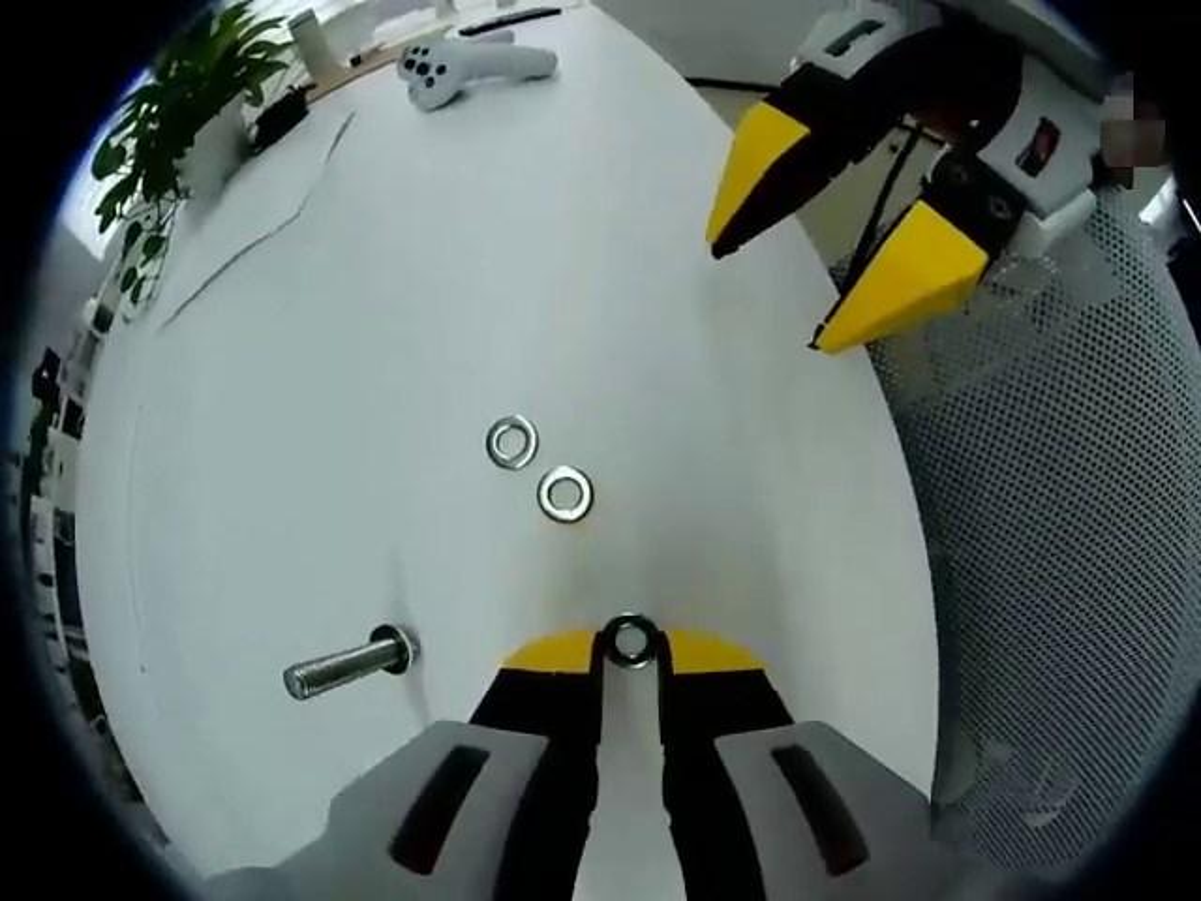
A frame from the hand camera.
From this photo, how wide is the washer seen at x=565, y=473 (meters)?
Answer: 0.020 meters
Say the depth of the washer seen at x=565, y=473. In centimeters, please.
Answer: 13.9 centimeters
